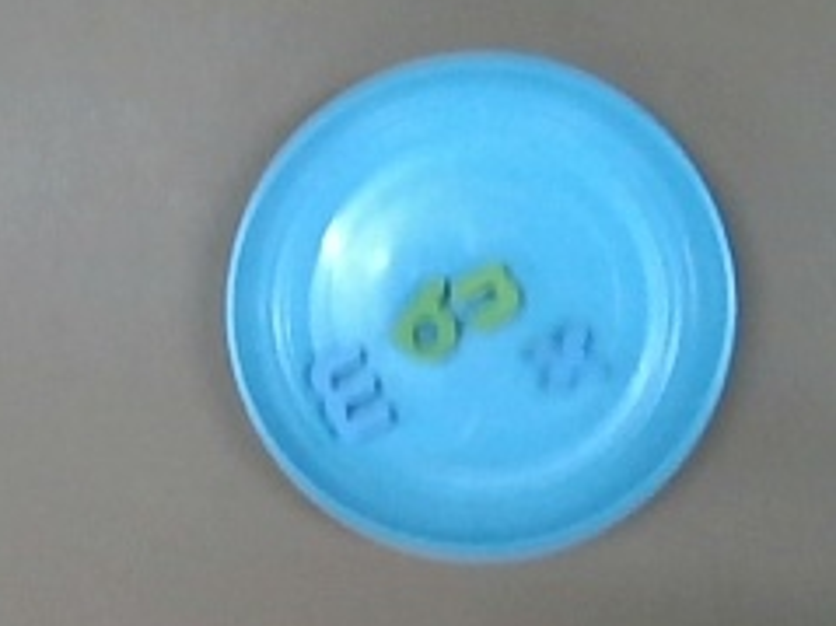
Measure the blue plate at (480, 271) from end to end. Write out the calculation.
Real size ≈ 20.1 cm
Opposite edges: (482, 54), (482, 557)
Apparent size = 557 - 54 = 503 px
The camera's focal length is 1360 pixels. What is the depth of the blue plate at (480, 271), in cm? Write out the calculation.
Depth = focal length × real size / apparent size = 1360 × 20.1 / 503 = 54.3 cm
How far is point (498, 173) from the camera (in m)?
0.553
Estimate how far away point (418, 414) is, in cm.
56.8
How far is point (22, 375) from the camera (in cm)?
60.2
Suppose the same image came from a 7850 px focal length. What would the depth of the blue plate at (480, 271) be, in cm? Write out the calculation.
Depth = focal length × real size / apparent size = 7850 × 20.1 / 503 = 313.7 cm
